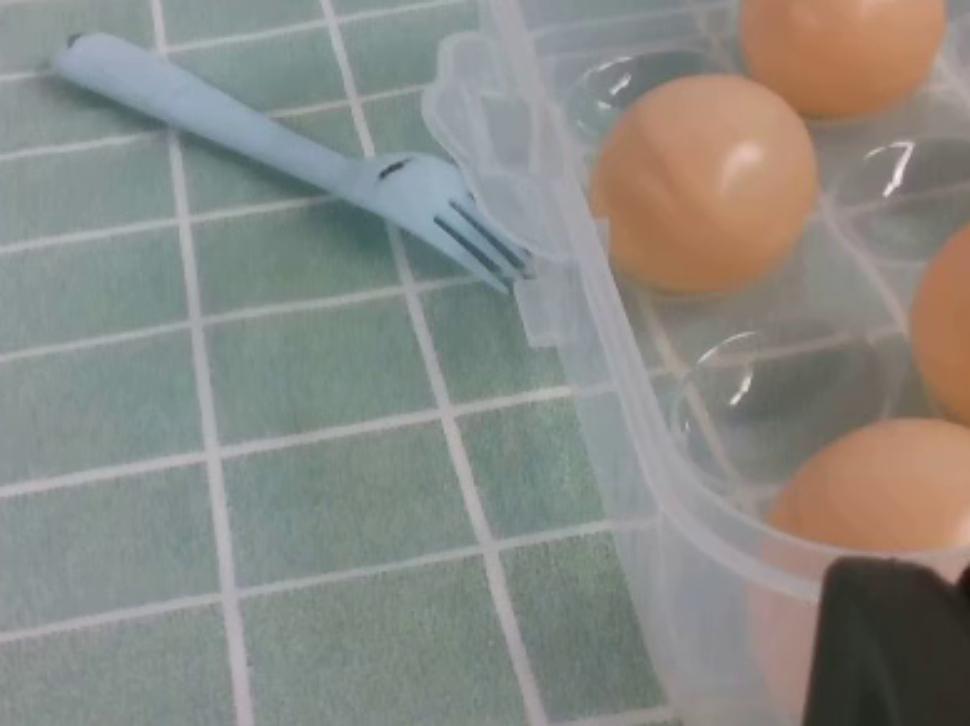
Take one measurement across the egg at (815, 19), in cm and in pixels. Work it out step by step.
Physical size ≈ 4.4 cm
Endpoints: (741, 19), (943, 19)
Size in the image = 943 - 741 = 202 px
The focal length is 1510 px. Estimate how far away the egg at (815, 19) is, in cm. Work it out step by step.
Depth = focal length · physical size / size in the image = 1510 · 4.4 / 202 = 32.9 cm
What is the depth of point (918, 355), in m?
0.27
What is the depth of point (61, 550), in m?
0.29
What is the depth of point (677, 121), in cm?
29.8
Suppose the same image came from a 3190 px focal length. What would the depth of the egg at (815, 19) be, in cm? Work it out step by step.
Depth = focal length · physical size / size in the image = 3190 · 4.4 / 202 = 69.5 cm
